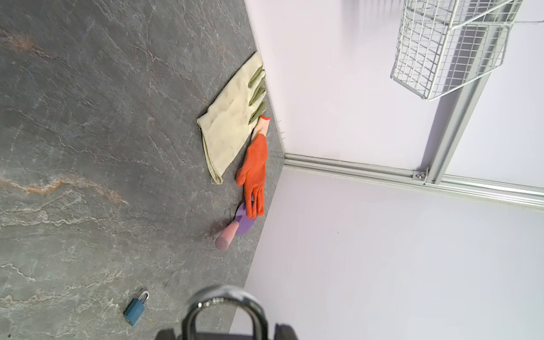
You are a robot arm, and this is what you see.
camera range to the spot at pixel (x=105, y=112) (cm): 28.8
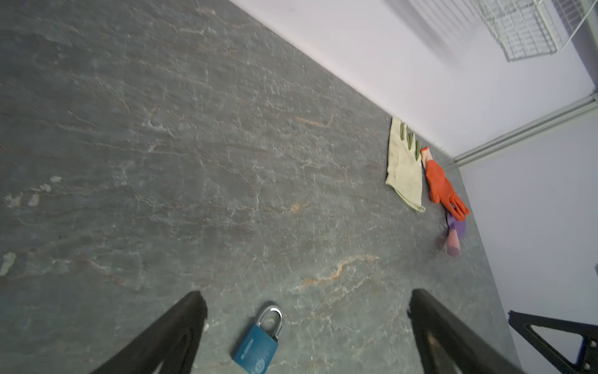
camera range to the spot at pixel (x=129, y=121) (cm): 24.4
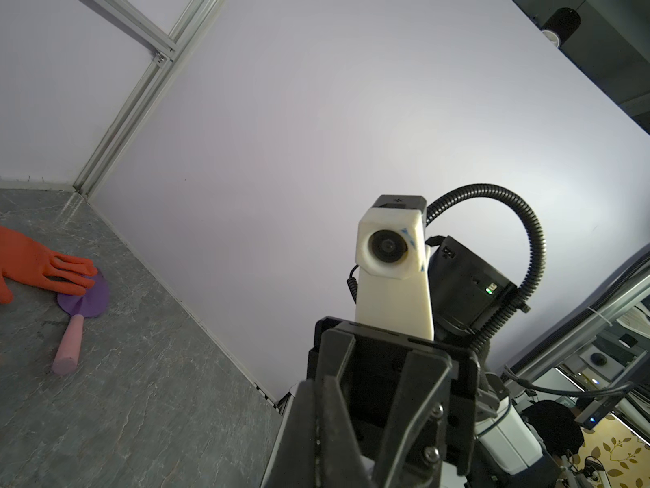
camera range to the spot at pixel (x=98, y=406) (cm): 37.8
